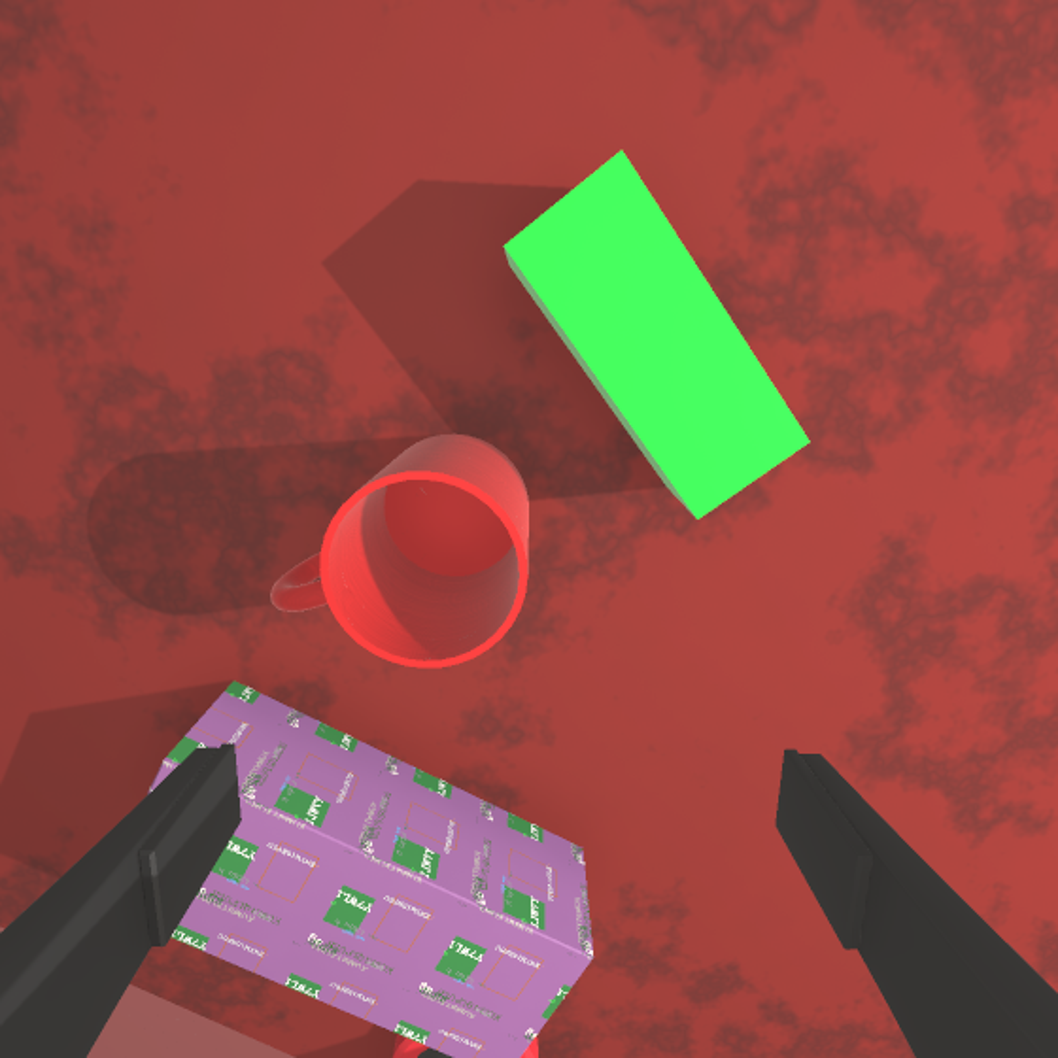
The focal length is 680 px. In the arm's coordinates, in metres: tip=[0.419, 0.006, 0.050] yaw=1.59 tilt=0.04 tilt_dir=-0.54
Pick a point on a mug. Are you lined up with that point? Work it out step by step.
Mug: pixel (424, 556)
Spot straight below the gripper: (521, 562)
Offset right in the image: about -0.051 m
Offset up in the image: about -0.029 m
Image right, in the arm's axes = (cos(yaw), sin(yaw)) = (cos(1.59), sin(1.59)) = (-0.019, 1.000)
Image up, in the arm's axes = (-sin(yaw), cos(yaw)) = (-1.000, -0.019)
Move = offset right * image right + offset up * image up = -0.051 * (-0.019, 1.000) + (-0.029) * (-1.000, -0.019) = (0.030, -0.050) m
New position = tip + move = (0.419, 0.006) + (0.030, -0.050) = (0.449, -0.044) m
Distance to move = sqrt(0.030^2 + (-0.050)^2) = 0.058 m
Lined up (within 0.02 m)? 0.058 >= 0.02, so no
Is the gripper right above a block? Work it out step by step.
Block: pixel (654, 339)
Spot straight below the gripper: (521, 562)
Offset right in the image: about 0.048 m
Offset up in the image: about 0.078 m
Image right, in the arm's axes = (cos(yaw), sin(yaw)) = (cos(1.59), sin(1.59)) = (-0.019, 1.000)
Image up, in the arm's axes = (-sin(yaw), cos(yaw)) = (-1.000, -0.019)
Move = offset right * image right + offset up * image up = 0.048 * (-0.019, 1.000) + 0.078 * (-1.000, -0.019) = (-0.079, 0.047) m
New position = tip + move = (0.419, 0.006) + (-0.079, 0.047) = (0.340, 0.053) m
Distance to move = sqrt((-0.079)^2 + 0.047^2) = 0.092 m
Lined up (within 0.02 m)? 0.092 >= 0.02, so no
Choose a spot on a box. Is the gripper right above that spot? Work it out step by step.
Box: pixel (386, 887)
Spot straight below the gripper: (521, 562)
Offset right in the image: about -0.059 m
Offset up in the image: about -0.165 m
Image right, in the arm's axes = (cos(yaw), sin(yaw)) = (cos(1.59), sin(1.59)) = (-0.019, 1.000)
Image up, in the arm's axes = (-sin(yaw), cos(yaw)) = (-1.000, -0.019)
Move = offset right * image right + offset up * image up = -0.059 * (-0.019, 1.000) + (-0.165) * (-1.000, -0.019) = (0.166, -0.056) m
New position = tip + move = (0.419, 0.006) + (0.166, -0.056) = (0.585, -0.050) m
Distance to move = sqrt(0.166^2 + (-0.056)^2) = 0.175 m
Lined up (within 0.02 m)? 0.175 >= 0.02, so no
